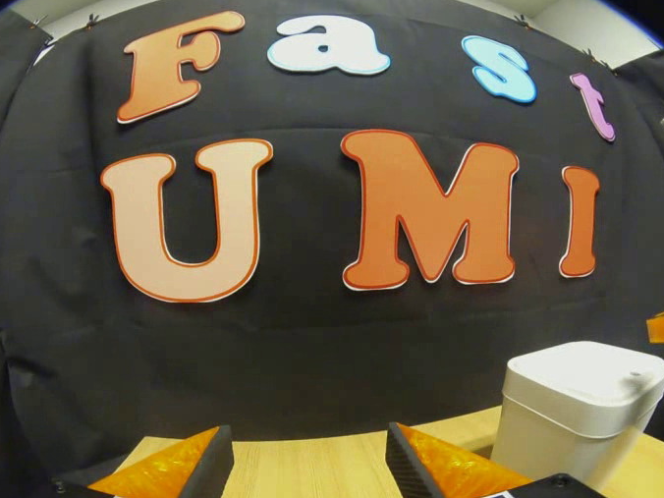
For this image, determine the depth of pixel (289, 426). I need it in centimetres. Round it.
51 cm
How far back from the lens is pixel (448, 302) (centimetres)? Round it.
55 cm
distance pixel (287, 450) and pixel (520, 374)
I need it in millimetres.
438 mm
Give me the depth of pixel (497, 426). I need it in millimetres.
476 mm
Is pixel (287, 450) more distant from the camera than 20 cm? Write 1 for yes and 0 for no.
1
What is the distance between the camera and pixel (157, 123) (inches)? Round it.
19 in
